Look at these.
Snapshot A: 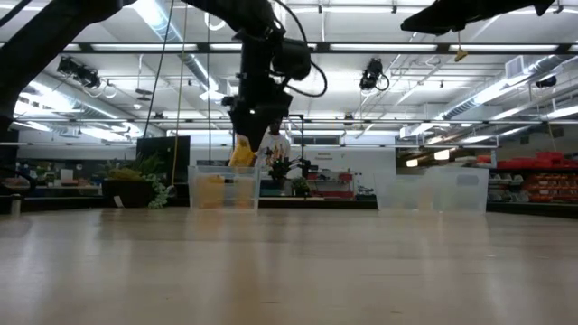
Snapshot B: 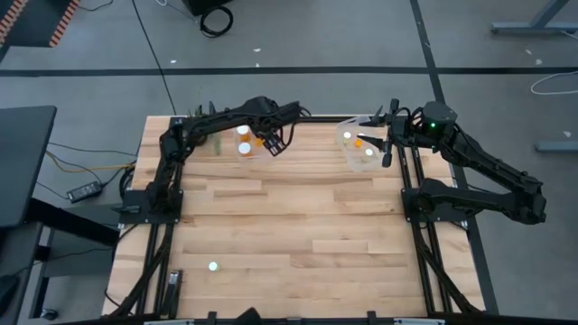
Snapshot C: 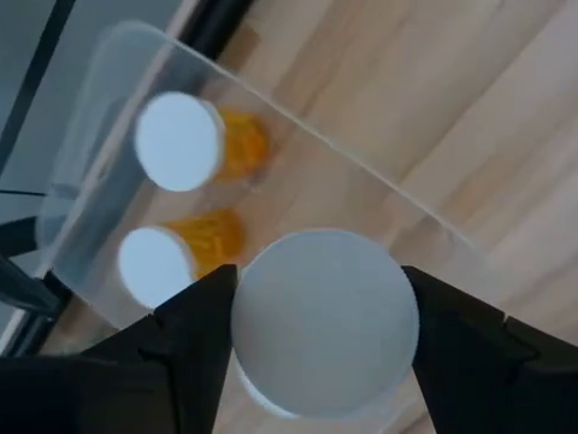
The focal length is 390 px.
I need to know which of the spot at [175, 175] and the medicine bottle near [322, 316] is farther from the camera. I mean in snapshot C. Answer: the spot at [175, 175]
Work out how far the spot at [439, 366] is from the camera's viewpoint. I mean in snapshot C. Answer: 8 centimeters
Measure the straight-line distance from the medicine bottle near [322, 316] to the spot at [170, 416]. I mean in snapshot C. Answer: 4 centimeters
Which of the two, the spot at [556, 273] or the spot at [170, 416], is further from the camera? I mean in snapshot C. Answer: the spot at [556, 273]
